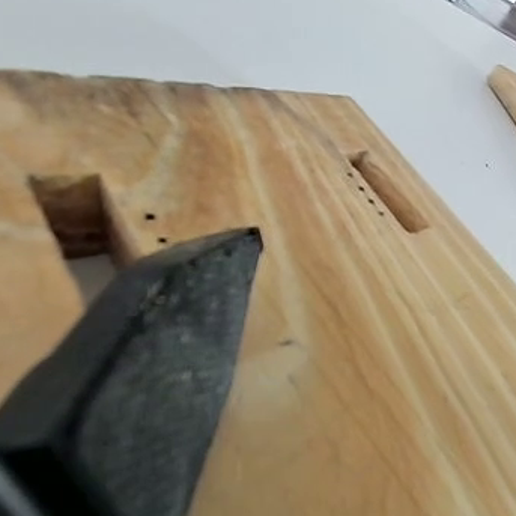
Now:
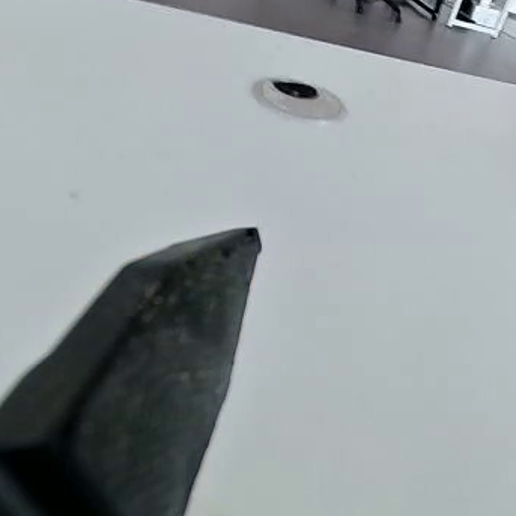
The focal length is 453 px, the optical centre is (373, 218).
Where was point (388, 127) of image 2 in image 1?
out of view
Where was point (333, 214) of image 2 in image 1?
out of view
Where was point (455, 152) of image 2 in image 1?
[377, 13]
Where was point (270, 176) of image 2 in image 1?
out of view
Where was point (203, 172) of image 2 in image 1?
out of view
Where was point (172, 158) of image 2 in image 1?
out of view
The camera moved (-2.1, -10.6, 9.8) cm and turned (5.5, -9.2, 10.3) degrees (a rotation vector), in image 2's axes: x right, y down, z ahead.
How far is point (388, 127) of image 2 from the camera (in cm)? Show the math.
Same point in image 1: out of view, so can't triangulate
Estimated depth: about 34.7 cm
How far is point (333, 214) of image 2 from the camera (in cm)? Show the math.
Same point in image 1: out of view, so can't triangulate
Estimated depth: about 23.5 cm
